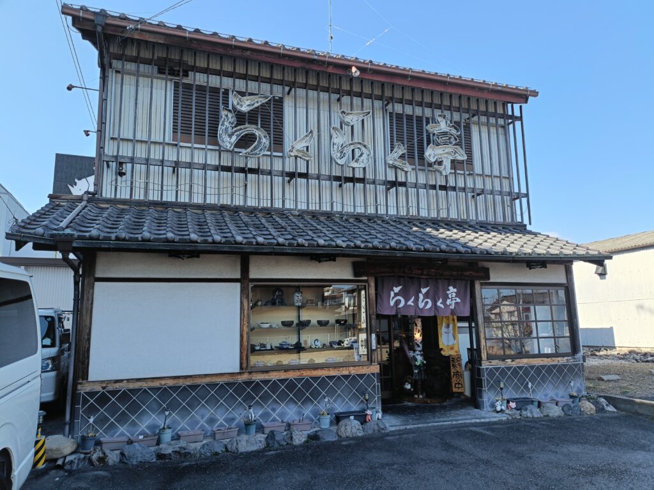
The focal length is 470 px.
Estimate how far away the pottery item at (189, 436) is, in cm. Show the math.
Edges: (177, 437), (203, 435)
Actual size ~ 31.1 cm
Apparent size = sqrt((203 - 177)**2 + (437 - 435)**2) = 26 px
Depth = focal length * actual size / apparent size = 470 * 31.1 / 26 = 562.2 cm
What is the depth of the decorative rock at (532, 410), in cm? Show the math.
Edges: (520, 414), (542, 414)
Actual size ~ 32.4 cm
Apparent size = 542 - 520 = 22 px
Depth = focal length * actual size / apparent size = 470 * 32.4 / 22 = 692.2 cm
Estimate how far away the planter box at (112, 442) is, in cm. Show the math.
Edges: (100, 443), (129, 442)
Actual size ~ 32.6 cm
Apparent size = sqrt((129 - 100)**2 + (443 - 442)**2) = 29 px
Depth = focal length * actual size / apparent size = 470 * 32.6 / 29 = 528.3 cm
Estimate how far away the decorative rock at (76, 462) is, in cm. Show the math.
Edges: (63, 465), (88, 460)
Actual size ~ 28.3 cm
Apparent size = sqrt((88 - 63)**2 + (465 - 460)**2) = 25 px
Depth = focal length * actual size / apparent size = 470 * 28.3 / 25 = 532.0 cm
